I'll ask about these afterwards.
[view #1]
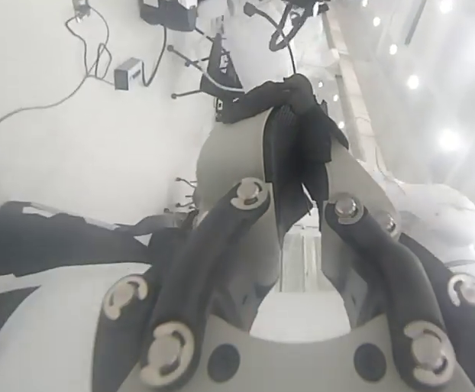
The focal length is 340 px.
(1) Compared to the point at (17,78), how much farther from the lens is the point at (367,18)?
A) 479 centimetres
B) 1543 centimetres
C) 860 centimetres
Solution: A
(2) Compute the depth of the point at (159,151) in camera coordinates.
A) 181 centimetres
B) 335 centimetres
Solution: B
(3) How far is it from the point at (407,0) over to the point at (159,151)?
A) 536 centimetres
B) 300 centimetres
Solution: A
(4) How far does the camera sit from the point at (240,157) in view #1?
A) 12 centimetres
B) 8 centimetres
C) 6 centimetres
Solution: A
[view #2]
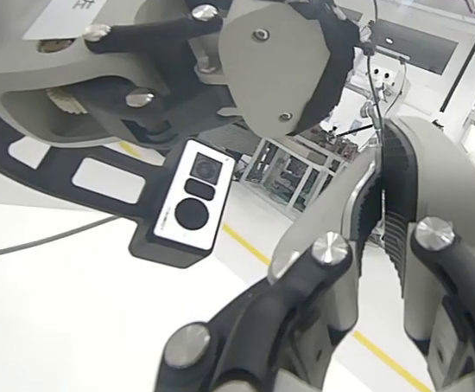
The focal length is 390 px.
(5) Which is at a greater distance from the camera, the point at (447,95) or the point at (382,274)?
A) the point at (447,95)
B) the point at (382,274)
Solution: A
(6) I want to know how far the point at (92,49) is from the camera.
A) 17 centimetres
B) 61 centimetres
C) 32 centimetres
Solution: A
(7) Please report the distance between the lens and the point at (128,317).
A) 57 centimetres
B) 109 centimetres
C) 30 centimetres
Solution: A
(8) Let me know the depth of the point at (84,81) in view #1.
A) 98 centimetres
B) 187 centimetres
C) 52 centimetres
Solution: B
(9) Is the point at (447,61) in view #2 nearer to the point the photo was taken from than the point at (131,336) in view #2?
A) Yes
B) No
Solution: B
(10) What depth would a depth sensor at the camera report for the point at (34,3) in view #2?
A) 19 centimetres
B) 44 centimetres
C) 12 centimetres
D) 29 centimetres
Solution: A
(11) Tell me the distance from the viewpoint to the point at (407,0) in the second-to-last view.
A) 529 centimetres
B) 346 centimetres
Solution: A
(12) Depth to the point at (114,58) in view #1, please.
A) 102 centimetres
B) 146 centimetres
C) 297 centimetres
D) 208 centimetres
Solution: D
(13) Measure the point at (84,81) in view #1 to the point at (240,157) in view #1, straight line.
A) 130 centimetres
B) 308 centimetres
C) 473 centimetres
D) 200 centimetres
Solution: D
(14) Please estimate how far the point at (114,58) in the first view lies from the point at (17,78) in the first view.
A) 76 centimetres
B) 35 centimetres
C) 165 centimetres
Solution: A
